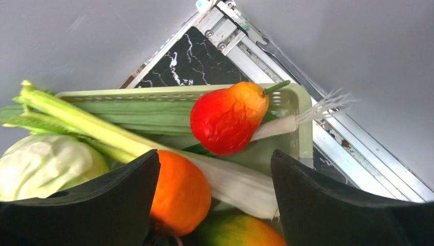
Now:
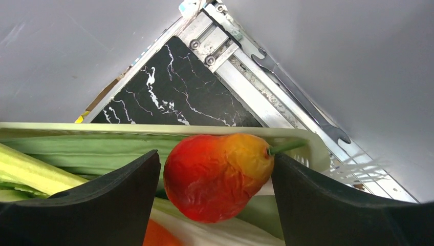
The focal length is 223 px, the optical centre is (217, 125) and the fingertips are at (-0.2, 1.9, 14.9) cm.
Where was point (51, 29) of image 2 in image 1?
[102, 20]
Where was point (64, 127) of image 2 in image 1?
[112, 92]
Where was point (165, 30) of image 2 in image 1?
[184, 23]
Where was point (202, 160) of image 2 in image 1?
[217, 101]
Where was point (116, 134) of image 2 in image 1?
[151, 98]
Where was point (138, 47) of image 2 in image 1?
[163, 37]
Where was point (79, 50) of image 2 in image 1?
[119, 37]
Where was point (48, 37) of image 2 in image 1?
[99, 26]
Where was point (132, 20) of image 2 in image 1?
[160, 14]
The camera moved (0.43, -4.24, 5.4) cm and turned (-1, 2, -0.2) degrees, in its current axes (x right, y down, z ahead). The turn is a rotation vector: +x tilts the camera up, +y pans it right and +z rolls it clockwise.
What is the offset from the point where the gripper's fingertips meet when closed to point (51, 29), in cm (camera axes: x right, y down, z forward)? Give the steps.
Same point in image 1: (102, 20)
Lens distortion: small
Without the rotation = (102, 20) rotated by (1, -2, 0.2) degrees = (91, 13)
Shift in x = 91 - 51 = 40 px
Pixels from centre = 91 - 217 = -126 px
Depth = (focal length * move right - pixels from centre * move ahead) / shift = (223 * 0.43 - (-126) * 5.4) / 40 = (95.89 - (-680.4)) / 40 = 776.29 / 40 = 19.4 cm
Right of the camera ~ -14.7 cm
Down from the camera ~ -8.5 cm
From the fingertips = (right, down, depth) - fingertips = (-14.7, -8.5, 19.4) - (-0.2, 1.9, 14.9) = (-14.5, -10.4, 4.5) cm
Would closing now pinch that exact spot? no
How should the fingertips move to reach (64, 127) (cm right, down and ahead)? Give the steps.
Same point in image 1: (112, 92)
Lens distortion: small
Without the rotation = (112, 92) rotated by (1, -2, 0.2) degrees = (102, 87)
Shift in y = 87 - 127 = -40 px
Pixels from centre = 87 - 125 = -38 px
Depth = (focal length * move down - pixels from centre * move ahead) / shift = (223 * (-4.24) - (-38) * 5.4) / (-40) = (-945.52 - (-205.2)) / (-40) = -740.32 / (-40) = 18.5 cm
Right of the camera ~ -12.9 cm
Down from the camera ~ 0.2 cm
From the fingertips = (right, down, depth) - fingertips = (-12.9, 0.2, 18.5) - (-0.2, 1.9, 14.9) = (-12.7, -1.7, 3.6) cm
Would closing now pinch that exact spot? no
